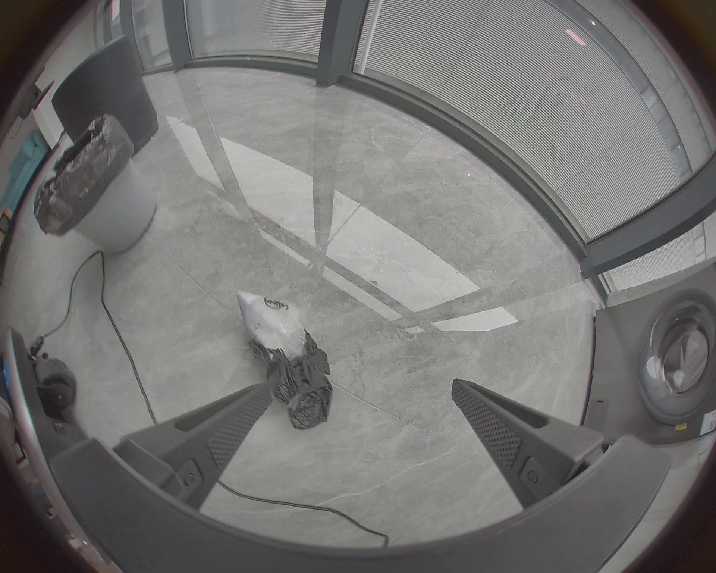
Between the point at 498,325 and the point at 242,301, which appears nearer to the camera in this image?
the point at 242,301

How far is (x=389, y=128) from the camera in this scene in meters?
0.50

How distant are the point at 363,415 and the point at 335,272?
243 millimetres

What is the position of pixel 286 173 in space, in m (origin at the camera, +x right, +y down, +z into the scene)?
(-0.156, -0.251, 0.371)

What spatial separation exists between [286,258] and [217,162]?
0.34 metres

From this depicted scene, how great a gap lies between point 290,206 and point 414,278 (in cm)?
27.9

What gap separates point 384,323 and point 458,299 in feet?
0.56

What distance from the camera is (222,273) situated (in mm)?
292

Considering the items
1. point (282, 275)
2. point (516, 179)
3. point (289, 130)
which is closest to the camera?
point (282, 275)

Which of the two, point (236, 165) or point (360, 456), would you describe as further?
point (236, 165)

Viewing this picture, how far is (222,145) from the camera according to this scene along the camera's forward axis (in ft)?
1.22

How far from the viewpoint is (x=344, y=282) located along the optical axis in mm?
326

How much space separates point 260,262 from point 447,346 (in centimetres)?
37.0

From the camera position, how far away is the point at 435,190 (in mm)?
440

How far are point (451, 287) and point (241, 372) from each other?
0.41m

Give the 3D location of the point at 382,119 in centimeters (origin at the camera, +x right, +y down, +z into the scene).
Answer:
(8.2, -55.8, 50.8)

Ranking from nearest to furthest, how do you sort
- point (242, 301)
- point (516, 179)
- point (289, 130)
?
point (242, 301) < point (289, 130) < point (516, 179)

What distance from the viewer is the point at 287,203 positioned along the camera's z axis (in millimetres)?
348

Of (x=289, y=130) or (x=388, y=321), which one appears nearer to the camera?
(x=388, y=321)

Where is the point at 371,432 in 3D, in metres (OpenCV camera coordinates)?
(0.022, 0.239, 0.268)

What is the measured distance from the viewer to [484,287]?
0.39 m

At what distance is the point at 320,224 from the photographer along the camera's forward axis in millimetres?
348

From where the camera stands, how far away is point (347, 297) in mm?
320
